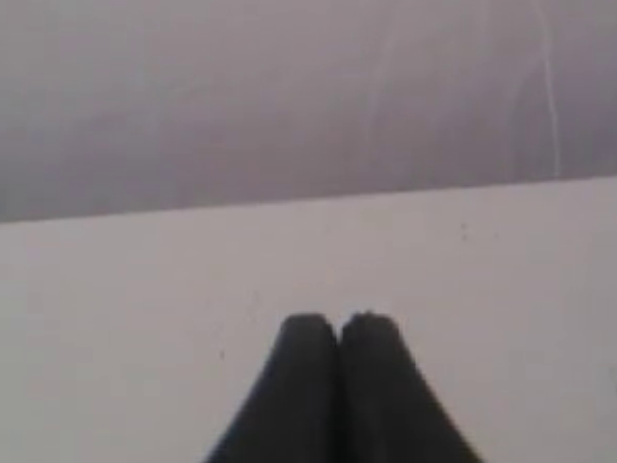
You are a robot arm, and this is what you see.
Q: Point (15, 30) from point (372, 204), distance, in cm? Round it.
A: about 28 cm
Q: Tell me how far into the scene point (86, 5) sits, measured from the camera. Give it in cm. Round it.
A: about 71 cm
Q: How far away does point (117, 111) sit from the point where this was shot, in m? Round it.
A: about 0.75 m
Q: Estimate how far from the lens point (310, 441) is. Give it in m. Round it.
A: about 0.09 m
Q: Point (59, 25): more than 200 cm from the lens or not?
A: no
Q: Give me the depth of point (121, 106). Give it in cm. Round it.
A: about 75 cm
